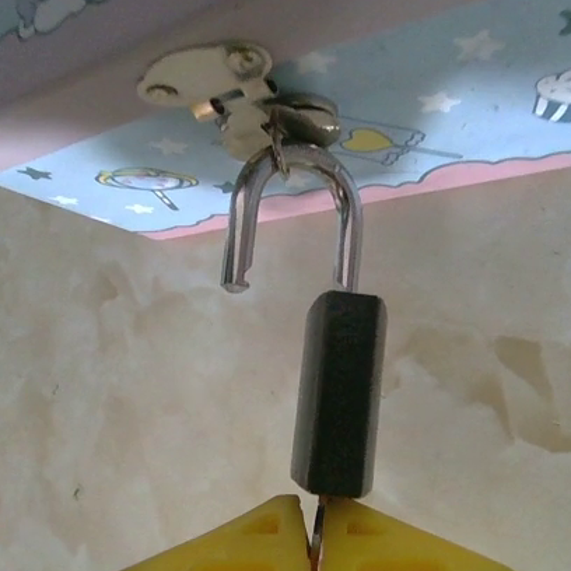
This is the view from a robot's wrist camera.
the tin at (560, 91) ahead of fingertips along the tool axis (cm):
2.7
lateral and vertical fingertip move to the key at (318, 526) (cm; positive means right and up):
[+0.1, +0.7]
the padlock at (339, 392) relative to gripper (cm; use signs: + is right and up and forward):
[+0.4, +2.7, +0.0]
the tin at (560, 91) lateral side relative to the gripper:
right
